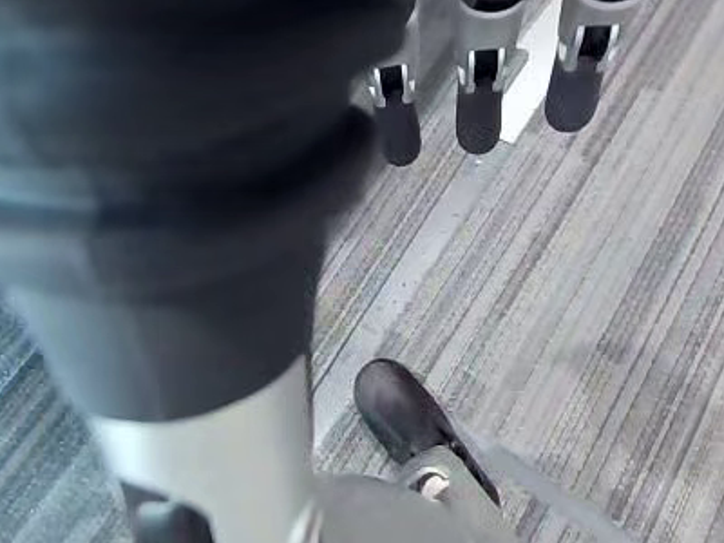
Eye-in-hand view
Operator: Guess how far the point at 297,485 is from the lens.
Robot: 3.8 in
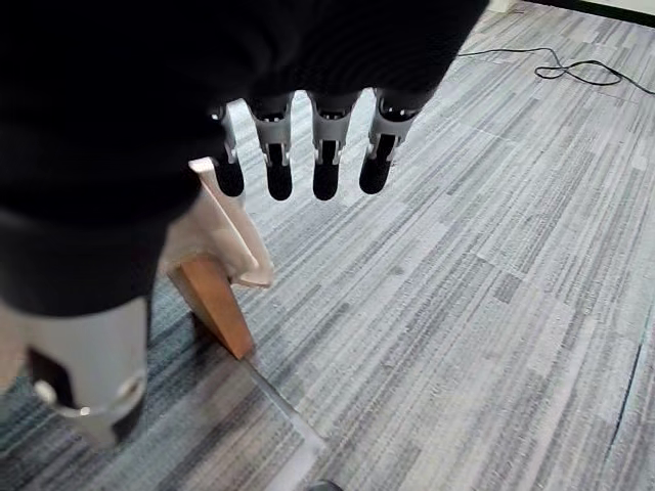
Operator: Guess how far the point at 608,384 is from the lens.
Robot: 19.5 in
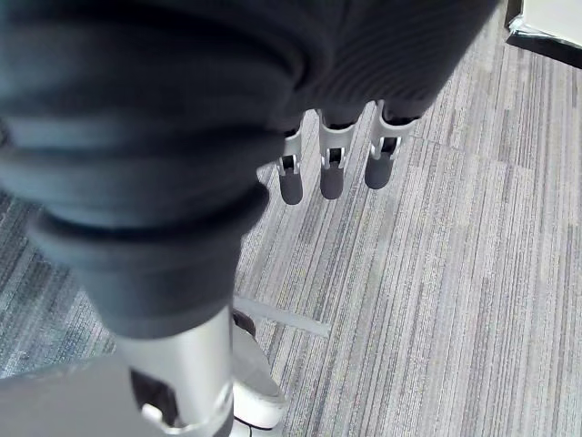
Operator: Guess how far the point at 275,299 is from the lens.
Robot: 21.4 in
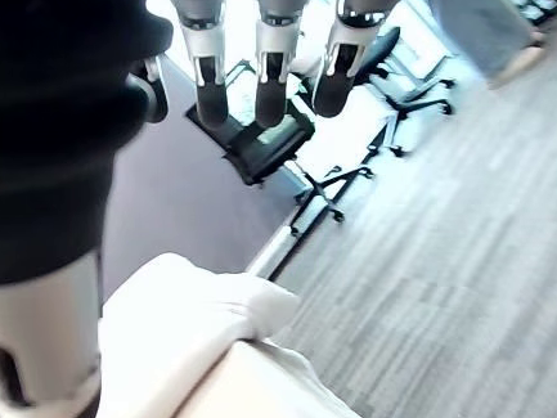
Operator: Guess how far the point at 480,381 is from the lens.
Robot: 40.8 in
